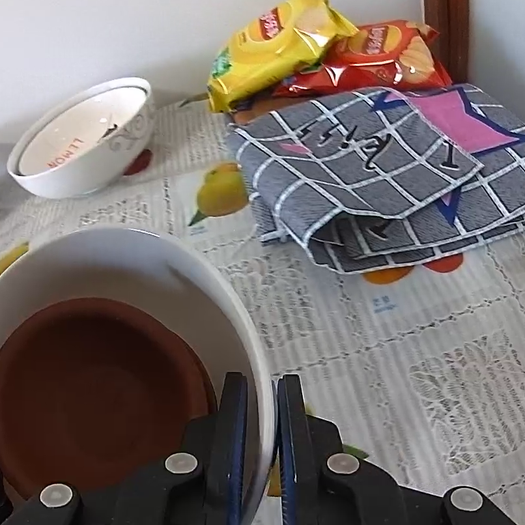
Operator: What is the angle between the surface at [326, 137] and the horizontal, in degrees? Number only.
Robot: 19
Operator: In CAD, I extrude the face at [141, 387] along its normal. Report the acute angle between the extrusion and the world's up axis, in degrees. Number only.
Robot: 24
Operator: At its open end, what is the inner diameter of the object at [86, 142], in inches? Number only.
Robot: 7.3
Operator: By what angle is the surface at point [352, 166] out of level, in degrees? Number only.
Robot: 9
